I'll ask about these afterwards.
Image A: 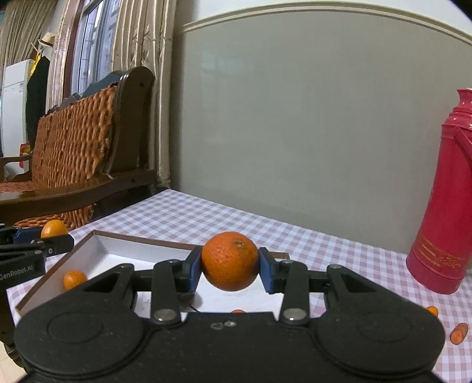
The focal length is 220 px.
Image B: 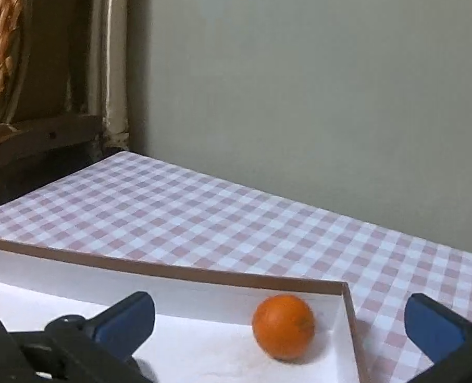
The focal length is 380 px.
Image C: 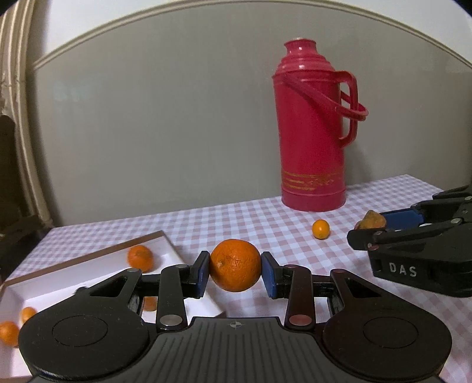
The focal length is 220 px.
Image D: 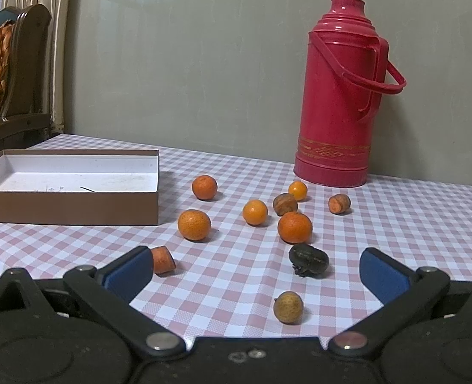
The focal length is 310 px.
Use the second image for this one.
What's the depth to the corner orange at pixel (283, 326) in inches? Close to 9.0 inches.
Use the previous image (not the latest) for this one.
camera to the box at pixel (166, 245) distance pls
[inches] It's 13.3 inches away.
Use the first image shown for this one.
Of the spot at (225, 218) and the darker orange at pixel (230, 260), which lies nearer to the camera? The darker orange at pixel (230, 260) is nearer the lens.
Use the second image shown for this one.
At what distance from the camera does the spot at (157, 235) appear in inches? Estimated at 15.5 inches.
